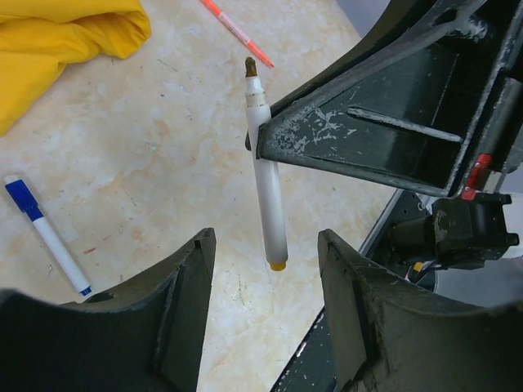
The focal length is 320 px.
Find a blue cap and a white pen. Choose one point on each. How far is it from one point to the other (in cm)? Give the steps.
Blue cap: pixel (17, 188), depth ≈ 24.2 cm
White pen: pixel (258, 109), depth ≈ 11.0 cm
Offset in the image plane ≈ 19.0 cm
Depth offset = 24.2 - 11.0 = 13.2 cm
Straight-line distance = √(offset in the image plane² + depth offset²) = √(19.0² + 13.2²) = 23.1 cm
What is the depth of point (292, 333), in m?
0.354
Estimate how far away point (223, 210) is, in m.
0.346
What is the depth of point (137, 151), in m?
0.311
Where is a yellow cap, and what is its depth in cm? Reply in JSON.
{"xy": [276, 267], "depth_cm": 13.4}
